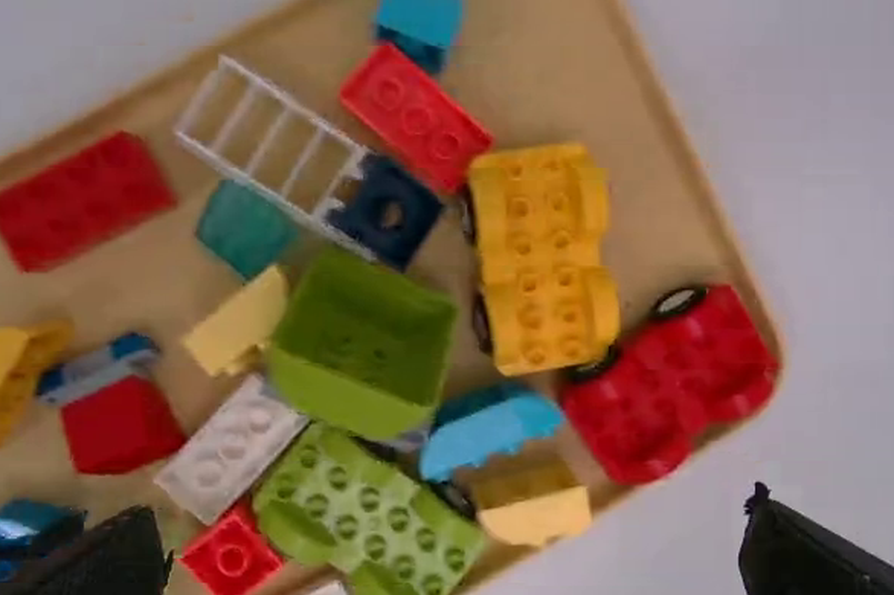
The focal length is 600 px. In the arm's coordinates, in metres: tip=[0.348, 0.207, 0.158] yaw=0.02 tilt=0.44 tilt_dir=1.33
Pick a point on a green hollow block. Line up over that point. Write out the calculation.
Green hollow block: pixel (363, 337)
Where the gripper would land: (413, 405)
Error right in the picture: about -0.018 m
Error up in the picture: about 0.022 m
Picture right, in the arm's axes = (cos(yaw), sin(yaw)) = (cos(0.02), sin(0.02)) = (1.000, 0.020)
Picture up, in the arm's axes = (-sin(yaw), cos(yaw)) = (-0.020, 1.000)
Move = error right * picture right + error up * picture up = -0.018 * (1.000, 0.020) + 0.022 * (-0.020, 1.000) = (-0.018, 0.022) m
New position = tip + move = (0.348, 0.207) + (-0.018, 0.022) = (0.330, 0.229) m
Length of the move = sqrt((-0.018)^2 + 0.022^2) = 0.028 m
Lined up before the move (within 0.02 m)? 0.028 >= 0.02, so no
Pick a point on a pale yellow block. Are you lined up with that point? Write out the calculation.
Pale yellow block: pixel (533, 505)
Where the gripper would land: (413, 405)
Error right in the picture: about 0.053 m
Error up in the picture: about -0.051 m
Picture right, in the arm's axes = (cos(yaw), sin(yaw)) = (cos(0.02), sin(0.02)) = (1.000, 0.020)
Picture up, in the arm's axes = (-sin(yaw), cos(yaw)) = (-0.020, 1.000)
Move = error right * picture right + error up * picture up = 0.053 * (1.000, 0.020) + (-0.051) * (-0.020, 1.000) = (0.054, -0.050) m
New position = tip + move = (0.348, 0.207) + (0.054, -0.050) = (0.402, 0.157) m
Length of the move = sqrt(0.054^2 + (-0.050)^2) = 0.074 m
Lined up (within 0.02 m)? 0.074 >= 0.02, so no
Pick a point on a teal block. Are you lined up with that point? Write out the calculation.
Teal block: pixel (492, 426)
Where the gripper would land: (413, 405)
Error right in the picture: about 0.035 m
Error up in the picture: about -0.016 m
Picture right, in the arm's axes = (cos(yaw), sin(yaw)) = (cos(0.02), sin(0.02)) = (1.000, 0.020)
Picture up, in the arm's axes = (-sin(yaw), cos(yaw)) = (-0.020, 1.000)
Move = error right * picture right + error up * picture up = 0.035 * (1.000, 0.020) + (-0.016) * (-0.020, 1.000) = (0.035, -0.015) m
New position = tip + move = (0.348, 0.207) + (0.035, -0.015) = (0.383, 0.192) m
Length of the move = sqrt(0.035^2 + (-0.015)^2) = 0.038 m
Lined up (within 0.02 m)? 0.038 >= 0.02, so no
